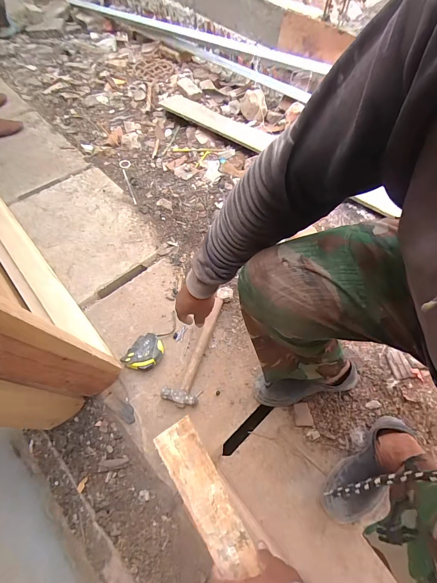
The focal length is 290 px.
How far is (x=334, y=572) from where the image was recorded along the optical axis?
61.5 cm

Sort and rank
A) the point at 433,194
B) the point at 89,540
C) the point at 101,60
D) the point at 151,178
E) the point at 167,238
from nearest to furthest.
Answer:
the point at 433,194
the point at 89,540
the point at 167,238
the point at 151,178
the point at 101,60

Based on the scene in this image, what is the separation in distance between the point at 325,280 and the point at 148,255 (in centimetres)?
75.7

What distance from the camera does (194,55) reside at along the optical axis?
162.2cm

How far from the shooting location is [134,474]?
71.5 cm

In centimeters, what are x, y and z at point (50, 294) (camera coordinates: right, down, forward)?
(-52.0, 0.8, 89.4)

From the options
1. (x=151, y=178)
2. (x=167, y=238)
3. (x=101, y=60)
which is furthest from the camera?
(x=101, y=60)

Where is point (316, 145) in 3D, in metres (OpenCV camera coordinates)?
(0.101, -0.150, 0.299)

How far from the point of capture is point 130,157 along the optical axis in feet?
4.307

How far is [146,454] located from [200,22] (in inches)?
87.98

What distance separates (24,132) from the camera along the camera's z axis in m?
1.353

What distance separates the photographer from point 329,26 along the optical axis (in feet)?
4.398

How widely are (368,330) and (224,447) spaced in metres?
0.510

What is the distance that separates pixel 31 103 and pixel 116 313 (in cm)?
132.8

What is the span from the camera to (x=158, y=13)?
5.560 feet

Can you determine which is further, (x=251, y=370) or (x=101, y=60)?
(x=101, y=60)

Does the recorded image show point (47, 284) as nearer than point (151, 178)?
Yes

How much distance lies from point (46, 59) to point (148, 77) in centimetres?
66.4

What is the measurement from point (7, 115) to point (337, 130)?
1.772 metres

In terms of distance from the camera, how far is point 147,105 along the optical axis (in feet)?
4.859

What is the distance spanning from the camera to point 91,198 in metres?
1.168

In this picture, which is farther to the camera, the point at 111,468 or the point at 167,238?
the point at 167,238

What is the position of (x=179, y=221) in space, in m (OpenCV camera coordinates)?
(-0.149, -0.268, 1.104)
